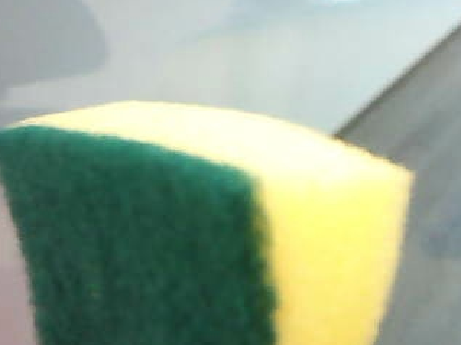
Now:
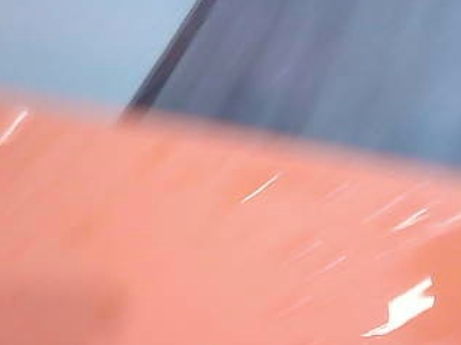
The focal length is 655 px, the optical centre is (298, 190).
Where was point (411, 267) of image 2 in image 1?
out of view
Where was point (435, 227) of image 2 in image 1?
out of view
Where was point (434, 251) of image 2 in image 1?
out of view
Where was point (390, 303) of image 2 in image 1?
out of view
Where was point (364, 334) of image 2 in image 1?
out of view
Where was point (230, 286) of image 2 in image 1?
out of view
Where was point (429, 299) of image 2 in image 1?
out of view
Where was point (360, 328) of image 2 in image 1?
out of view
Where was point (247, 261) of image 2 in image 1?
out of view
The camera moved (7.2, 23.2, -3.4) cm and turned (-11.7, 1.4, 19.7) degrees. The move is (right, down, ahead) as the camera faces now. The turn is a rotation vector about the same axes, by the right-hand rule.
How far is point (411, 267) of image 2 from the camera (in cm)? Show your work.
In image 1: out of view, so can't triangulate
Depth ≈ 33.6 cm
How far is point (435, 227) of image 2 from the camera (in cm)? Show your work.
In image 1: out of view, so can't triangulate
Depth ≈ 35.0 cm
